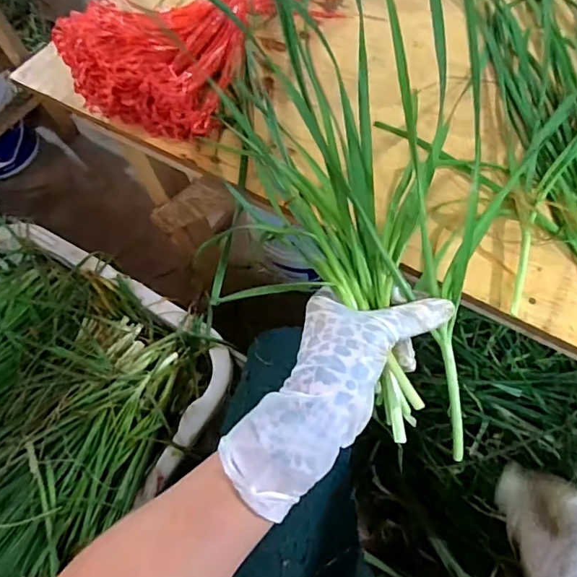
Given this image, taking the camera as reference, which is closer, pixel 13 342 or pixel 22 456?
pixel 22 456

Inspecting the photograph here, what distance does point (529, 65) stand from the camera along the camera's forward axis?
0.50m

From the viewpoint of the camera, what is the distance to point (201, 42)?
0.50 metres

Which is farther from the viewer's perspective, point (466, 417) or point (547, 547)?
point (466, 417)

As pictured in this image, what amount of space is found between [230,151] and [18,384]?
0.48m

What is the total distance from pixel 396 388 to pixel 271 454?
0.09 meters

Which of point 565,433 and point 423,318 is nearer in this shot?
point 423,318

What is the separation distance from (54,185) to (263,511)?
131.0cm

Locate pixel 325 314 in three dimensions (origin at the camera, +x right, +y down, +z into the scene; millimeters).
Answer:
(25, 16, 320)

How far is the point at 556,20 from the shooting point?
1.744 ft

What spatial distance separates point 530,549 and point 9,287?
2.568 ft

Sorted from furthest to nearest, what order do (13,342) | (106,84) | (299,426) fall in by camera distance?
1. (13,342)
2. (106,84)
3. (299,426)

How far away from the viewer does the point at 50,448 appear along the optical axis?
2.046 ft

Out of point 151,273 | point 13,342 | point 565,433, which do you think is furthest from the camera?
point 151,273

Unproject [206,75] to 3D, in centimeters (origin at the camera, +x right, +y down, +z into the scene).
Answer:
(-8.7, -22.7, 49.8)

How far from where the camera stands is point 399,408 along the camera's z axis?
1.037 ft

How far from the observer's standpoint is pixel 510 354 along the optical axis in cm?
91.3

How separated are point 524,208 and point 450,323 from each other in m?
0.15

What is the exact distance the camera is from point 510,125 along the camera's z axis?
469mm

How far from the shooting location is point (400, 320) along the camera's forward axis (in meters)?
0.30

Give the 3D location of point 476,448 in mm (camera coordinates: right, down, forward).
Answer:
(336, 282, 869)

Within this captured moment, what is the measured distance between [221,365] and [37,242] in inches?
14.93

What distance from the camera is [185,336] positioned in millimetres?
674
